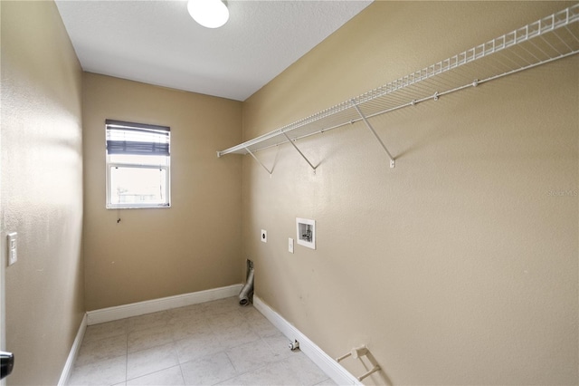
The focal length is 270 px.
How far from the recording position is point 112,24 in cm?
194

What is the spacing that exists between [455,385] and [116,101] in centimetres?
360

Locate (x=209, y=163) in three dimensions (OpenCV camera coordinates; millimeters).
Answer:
(-1010, -371, 3387)

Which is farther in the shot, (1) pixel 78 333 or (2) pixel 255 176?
(2) pixel 255 176

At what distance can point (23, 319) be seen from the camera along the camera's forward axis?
119 cm

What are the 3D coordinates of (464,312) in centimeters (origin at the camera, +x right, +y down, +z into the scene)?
(81, 55, 124)

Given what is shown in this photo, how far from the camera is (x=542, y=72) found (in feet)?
3.31

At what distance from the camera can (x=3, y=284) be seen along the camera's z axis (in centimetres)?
101

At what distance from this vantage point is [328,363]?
2045mm

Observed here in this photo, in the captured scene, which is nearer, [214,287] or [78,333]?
[78,333]

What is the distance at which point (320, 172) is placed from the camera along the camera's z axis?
84.4 inches

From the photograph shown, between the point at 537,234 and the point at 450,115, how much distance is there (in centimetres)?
61

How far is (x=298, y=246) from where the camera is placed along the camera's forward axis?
242cm

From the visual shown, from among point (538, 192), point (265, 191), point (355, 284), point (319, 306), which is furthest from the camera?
point (265, 191)

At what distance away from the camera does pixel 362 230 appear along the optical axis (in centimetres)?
178

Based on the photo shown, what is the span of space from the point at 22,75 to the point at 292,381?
2407mm

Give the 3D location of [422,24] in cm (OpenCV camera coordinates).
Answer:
(69, -88, 141)

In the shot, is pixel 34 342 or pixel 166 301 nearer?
pixel 34 342

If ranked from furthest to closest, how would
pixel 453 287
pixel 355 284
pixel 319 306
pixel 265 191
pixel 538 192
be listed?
pixel 265 191 > pixel 319 306 > pixel 355 284 > pixel 453 287 > pixel 538 192

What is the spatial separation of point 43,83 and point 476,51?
7.25ft

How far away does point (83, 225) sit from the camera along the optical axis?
2715 mm

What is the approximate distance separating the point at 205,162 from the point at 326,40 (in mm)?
2013

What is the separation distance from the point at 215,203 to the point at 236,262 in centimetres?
84
